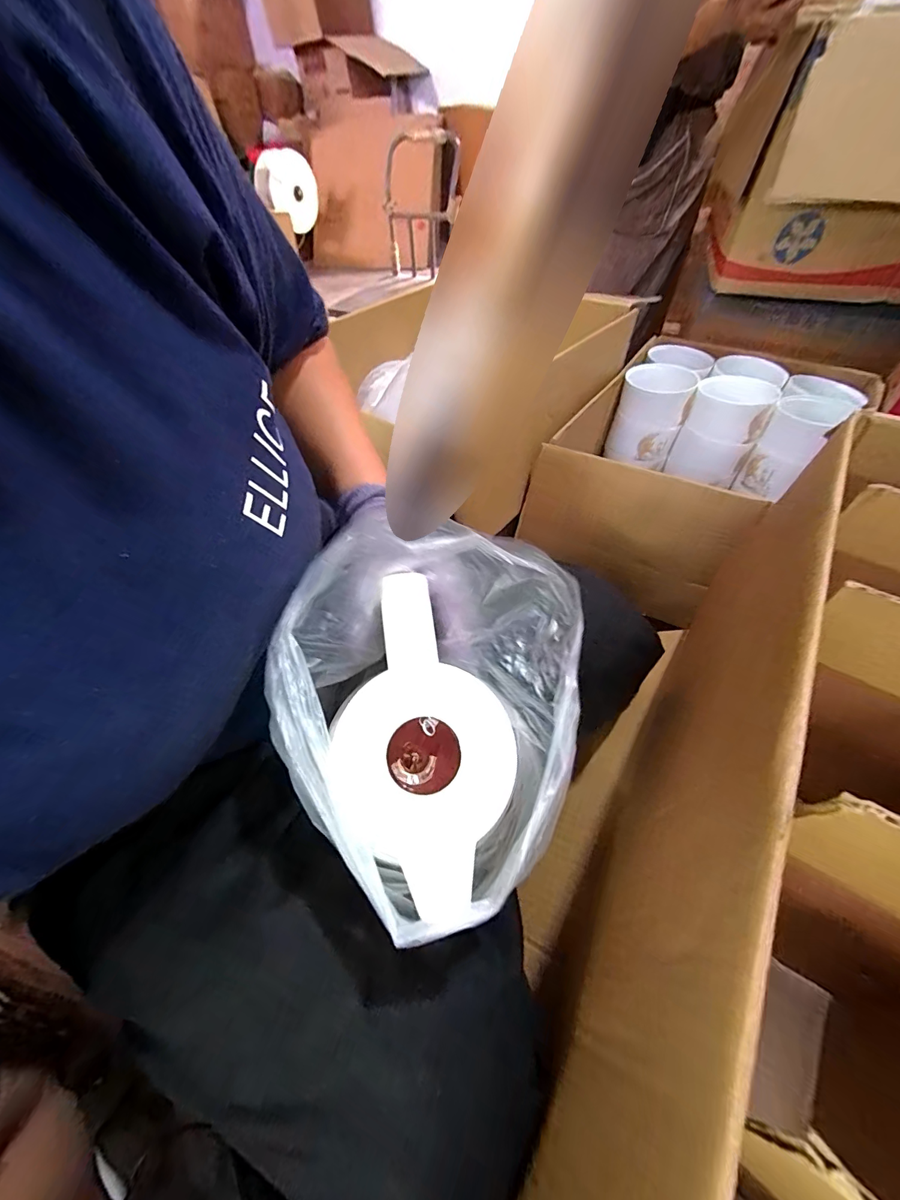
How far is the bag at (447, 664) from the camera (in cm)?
22.8
